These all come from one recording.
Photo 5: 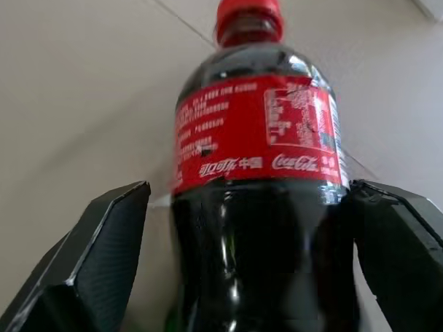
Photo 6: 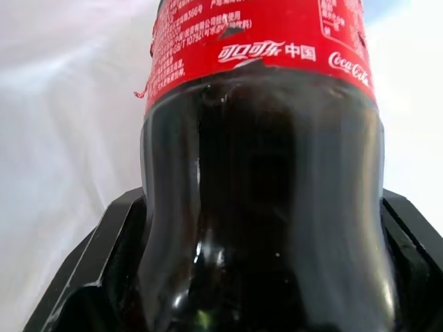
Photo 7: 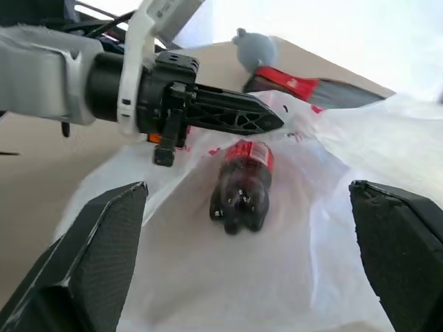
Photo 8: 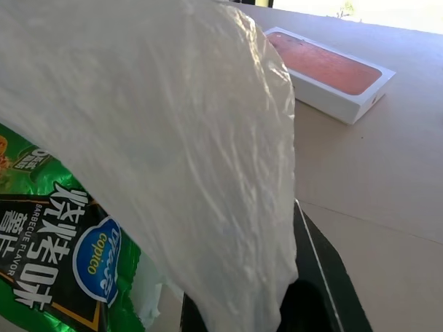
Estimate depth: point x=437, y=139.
0.300 m
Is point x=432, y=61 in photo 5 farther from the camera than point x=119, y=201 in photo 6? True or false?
true
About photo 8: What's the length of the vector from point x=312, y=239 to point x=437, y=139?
0.312 m
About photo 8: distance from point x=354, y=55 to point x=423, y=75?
0.091 m
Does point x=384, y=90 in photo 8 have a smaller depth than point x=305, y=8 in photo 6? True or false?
false
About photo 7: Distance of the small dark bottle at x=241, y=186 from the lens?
0.266 m
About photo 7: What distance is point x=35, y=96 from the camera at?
0.178 m
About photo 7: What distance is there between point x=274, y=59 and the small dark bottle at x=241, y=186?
0.419 m
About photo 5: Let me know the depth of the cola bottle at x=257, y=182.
0.076 m
